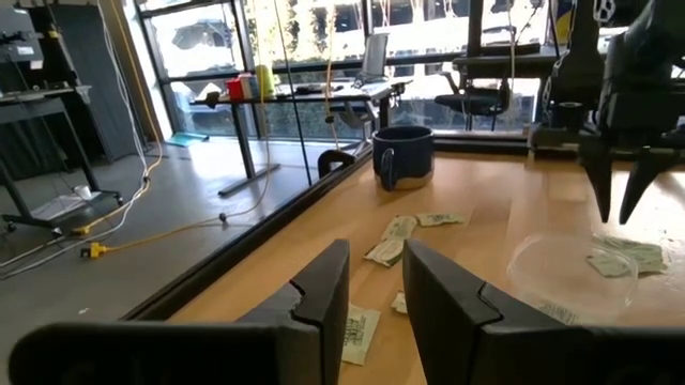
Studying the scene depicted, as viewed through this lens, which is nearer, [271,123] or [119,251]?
[119,251]

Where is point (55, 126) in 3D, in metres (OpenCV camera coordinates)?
(-2.771, -0.662, 3.262)

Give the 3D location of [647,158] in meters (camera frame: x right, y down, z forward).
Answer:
(0.305, -0.038, 0.346)

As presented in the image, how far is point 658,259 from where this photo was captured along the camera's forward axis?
36.1 centimetres

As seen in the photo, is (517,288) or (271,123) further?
(271,123)

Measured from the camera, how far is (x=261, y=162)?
374.8cm

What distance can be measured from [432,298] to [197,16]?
4.676 metres

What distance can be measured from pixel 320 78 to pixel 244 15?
104.0 centimetres

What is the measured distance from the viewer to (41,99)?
7.927 feet

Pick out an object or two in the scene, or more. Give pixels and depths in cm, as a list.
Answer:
- cup (567, 268): 36.1 cm

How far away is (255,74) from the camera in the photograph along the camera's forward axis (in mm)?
2391

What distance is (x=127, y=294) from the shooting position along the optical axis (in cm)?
183.7

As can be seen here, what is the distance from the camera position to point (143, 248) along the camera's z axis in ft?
7.525

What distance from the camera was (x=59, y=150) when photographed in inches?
137.07

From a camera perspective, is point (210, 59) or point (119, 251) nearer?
point (119, 251)

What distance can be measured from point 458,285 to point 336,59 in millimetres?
3580

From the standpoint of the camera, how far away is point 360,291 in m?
0.360

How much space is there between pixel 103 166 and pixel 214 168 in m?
1.640
